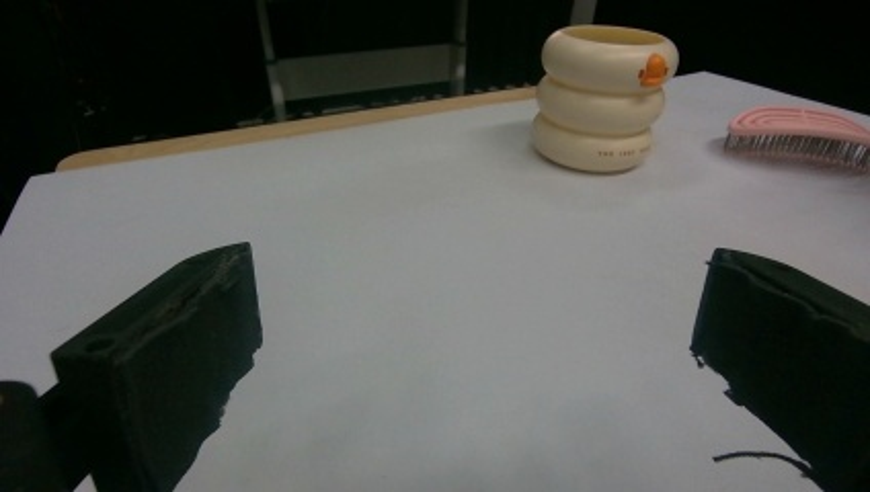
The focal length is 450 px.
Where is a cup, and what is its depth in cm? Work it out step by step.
Pixel: (604, 97)
Opposite edges: (536, 89), (664, 108)
Size in the image = sqrt((664 - 536)**2 + (108 - 89)**2) = 129 px
Actual size ~ 10.0 cm
Depth = focal length * actual size / size in the image = 450 * 10.0 / 129 = 34.9 cm
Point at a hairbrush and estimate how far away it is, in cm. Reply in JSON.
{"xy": [801, 132], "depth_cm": 37.6}
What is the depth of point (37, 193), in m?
0.326
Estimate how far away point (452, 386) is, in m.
0.197
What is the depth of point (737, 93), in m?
0.565
